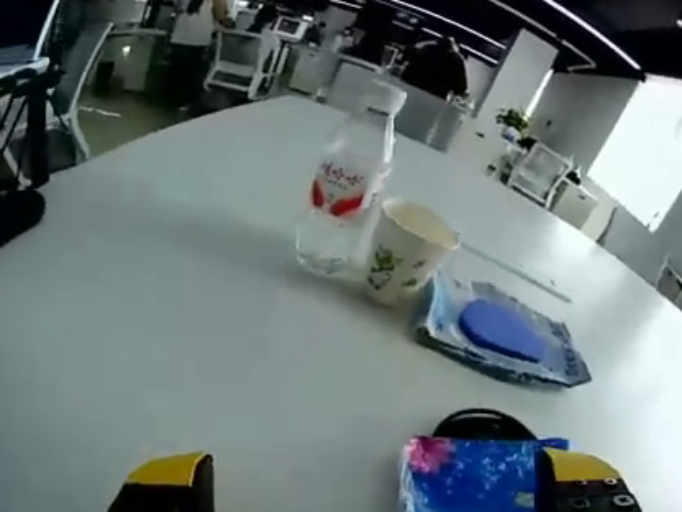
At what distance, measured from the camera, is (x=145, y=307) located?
0.749 ft

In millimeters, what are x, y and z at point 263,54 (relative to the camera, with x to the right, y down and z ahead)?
(-669, -1674, 2475)

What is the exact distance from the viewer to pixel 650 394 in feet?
1.15

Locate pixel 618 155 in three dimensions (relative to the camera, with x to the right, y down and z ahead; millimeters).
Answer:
(3284, -1385, 3081)

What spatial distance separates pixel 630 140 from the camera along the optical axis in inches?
114.81

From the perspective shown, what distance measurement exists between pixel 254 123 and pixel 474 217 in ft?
1.54

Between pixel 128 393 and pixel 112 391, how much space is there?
1.2 cm

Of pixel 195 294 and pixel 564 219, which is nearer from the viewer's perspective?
pixel 195 294

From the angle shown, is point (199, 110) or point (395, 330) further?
point (199, 110)

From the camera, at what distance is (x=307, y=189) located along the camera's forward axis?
1.535ft

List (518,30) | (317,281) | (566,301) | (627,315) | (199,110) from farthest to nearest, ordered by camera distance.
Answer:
(518,30), (199,110), (627,315), (566,301), (317,281)

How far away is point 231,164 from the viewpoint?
0.46 metres

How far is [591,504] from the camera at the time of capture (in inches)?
2.12

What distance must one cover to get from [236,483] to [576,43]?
20.005 ft

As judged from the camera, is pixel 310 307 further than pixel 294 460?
Yes

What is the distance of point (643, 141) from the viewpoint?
267.5 centimetres

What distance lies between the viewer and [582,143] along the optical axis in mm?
3903

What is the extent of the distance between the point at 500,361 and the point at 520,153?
334.9 cm

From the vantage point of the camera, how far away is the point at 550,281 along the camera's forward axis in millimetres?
518

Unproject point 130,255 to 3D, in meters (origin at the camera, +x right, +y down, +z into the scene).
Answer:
(-0.186, -0.007, 0.266)

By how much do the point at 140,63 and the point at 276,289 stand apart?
3930 mm

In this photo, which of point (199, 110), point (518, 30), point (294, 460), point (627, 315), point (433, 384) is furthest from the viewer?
point (518, 30)

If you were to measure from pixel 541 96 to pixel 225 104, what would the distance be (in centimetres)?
552.6
